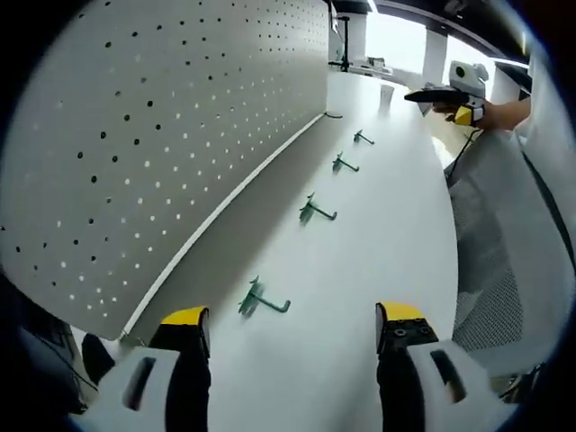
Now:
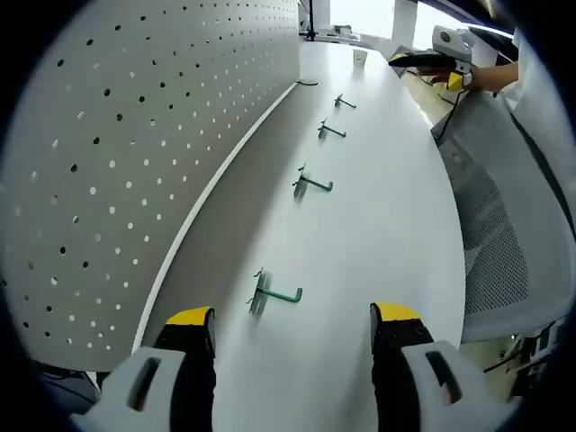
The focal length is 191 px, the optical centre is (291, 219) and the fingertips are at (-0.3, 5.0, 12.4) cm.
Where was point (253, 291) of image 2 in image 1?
[246, 294]
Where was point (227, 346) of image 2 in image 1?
[219, 343]
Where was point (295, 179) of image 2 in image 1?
[303, 205]
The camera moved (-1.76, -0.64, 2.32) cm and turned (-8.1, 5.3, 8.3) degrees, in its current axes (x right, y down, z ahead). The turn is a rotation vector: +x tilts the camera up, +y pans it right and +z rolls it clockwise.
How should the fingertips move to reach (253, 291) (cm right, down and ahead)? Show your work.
Same point in image 1: (246, 294)
Lens distortion: too large to triangulate
Estimated depth ≈ 17.1 cm
Right of the camera ≈ -3.6 cm
Down from the camera ≈ 6.8 cm
Offset = (right, down, depth) - fingertips = (-3.6, 6.8, 17.1) - (-0.3, 5.0, 12.4) = (-3.3, 1.8, 4.7) cm
Would the fingertips close on that exact spot? no
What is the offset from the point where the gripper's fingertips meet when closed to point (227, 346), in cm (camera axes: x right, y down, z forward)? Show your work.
Same point in image 1: (219, 343)
Lens distortion: too large to triangulate
Estimated depth ≈ 14.3 cm
Right of the camera ≈ -6.0 cm
Down from the camera ≈ 12.0 cm
Offset = (right, down, depth) - fingertips = (-6.0, 12.0, 14.3) - (-0.3, 5.0, 12.4) = (-5.7, 7.0, 1.9) cm
Would the fingertips close on that exact spot? no
